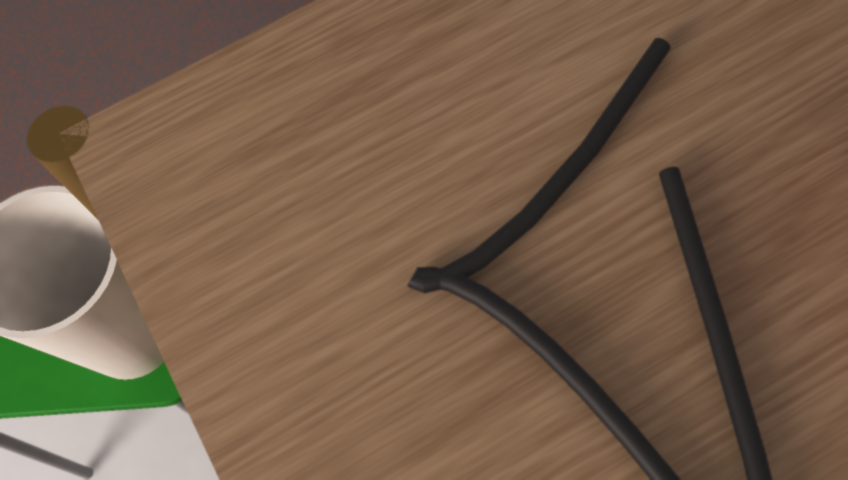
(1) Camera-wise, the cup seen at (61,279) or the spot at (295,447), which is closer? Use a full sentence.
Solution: Of the cup seen at (61,279) and the spot at (295,447), the camera is closer to the spot at (295,447).
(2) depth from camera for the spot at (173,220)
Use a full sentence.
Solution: The camera is separated from the spot at (173,220) by 26.6cm.
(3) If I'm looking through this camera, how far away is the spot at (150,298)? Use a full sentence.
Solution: The photo places the spot at (150,298) at a depth of 25.7cm.
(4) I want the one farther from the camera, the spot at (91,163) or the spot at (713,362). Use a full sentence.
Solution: Checking the spot at (91,163) against the spot at (713,362), the farther from the camera turns out to be the spot at (91,163).
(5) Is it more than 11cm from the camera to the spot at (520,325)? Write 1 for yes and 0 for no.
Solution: 1
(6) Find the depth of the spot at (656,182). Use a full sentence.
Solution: The spot at (656,182) is at a depth of 25.7cm.
